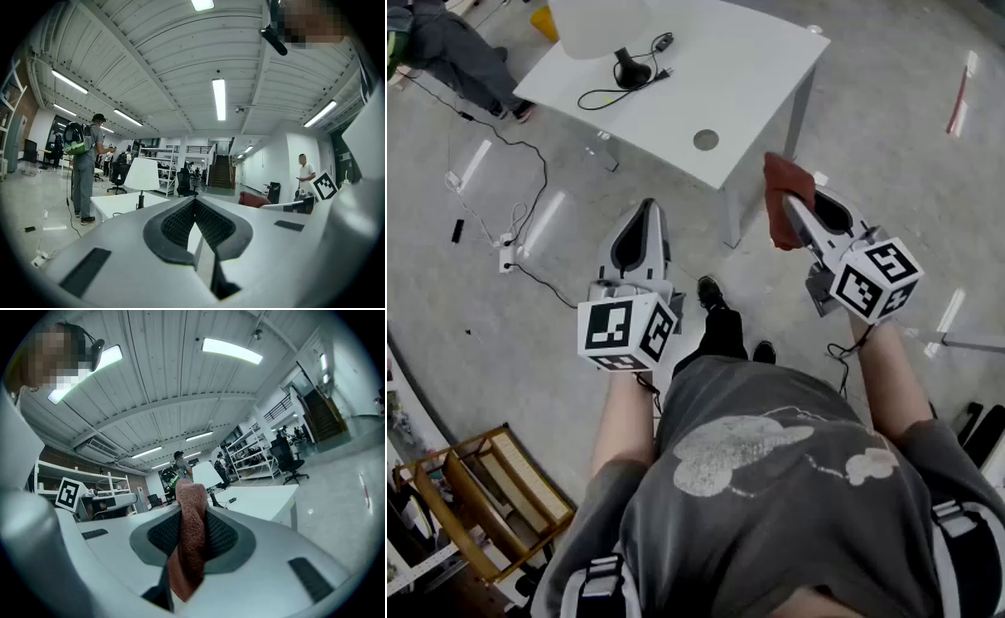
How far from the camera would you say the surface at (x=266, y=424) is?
2.45 meters
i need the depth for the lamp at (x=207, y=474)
0.60 meters
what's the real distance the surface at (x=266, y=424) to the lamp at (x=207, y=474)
3.29 meters
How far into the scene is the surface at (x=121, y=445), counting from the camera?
2.66 meters
